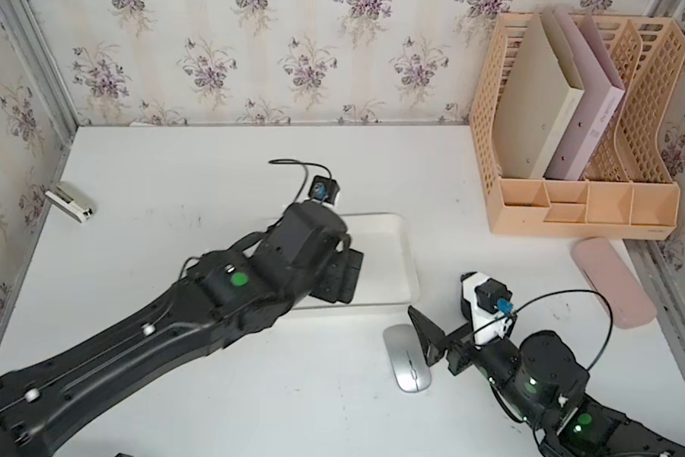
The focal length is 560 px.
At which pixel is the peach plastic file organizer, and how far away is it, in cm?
(628, 187), 101.5 cm
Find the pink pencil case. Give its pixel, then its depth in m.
(603, 266), 0.987 m
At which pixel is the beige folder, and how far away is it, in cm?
(536, 97), 101.8 cm
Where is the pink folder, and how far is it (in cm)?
(600, 99), 88.2 cm
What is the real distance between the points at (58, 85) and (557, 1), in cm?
101.4
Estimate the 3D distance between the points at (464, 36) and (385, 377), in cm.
67.2
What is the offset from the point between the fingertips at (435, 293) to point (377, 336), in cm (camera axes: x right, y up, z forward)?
-7.0, -9.8, 12.9
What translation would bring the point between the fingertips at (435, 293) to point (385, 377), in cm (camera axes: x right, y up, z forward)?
-6.2, -14.9, 8.4
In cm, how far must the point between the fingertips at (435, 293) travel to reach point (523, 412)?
18.9
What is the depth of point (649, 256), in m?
1.068
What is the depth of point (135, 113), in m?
1.243
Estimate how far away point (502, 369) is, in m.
0.688
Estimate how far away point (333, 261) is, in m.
0.674
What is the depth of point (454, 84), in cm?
120.8
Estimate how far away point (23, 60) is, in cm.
108.2
